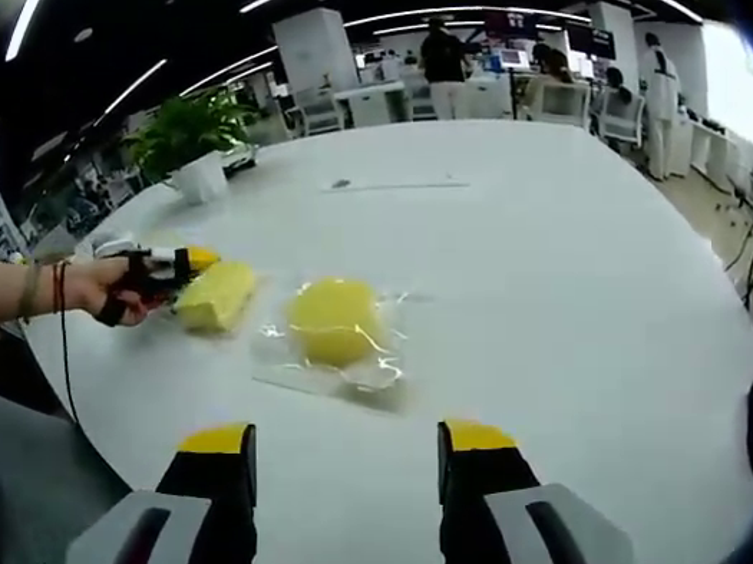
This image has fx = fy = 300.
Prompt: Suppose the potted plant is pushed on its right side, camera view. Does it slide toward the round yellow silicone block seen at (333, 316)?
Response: no

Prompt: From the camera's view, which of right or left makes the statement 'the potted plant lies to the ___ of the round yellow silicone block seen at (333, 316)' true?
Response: left

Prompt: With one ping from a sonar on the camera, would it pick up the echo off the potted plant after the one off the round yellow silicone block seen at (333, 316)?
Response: yes

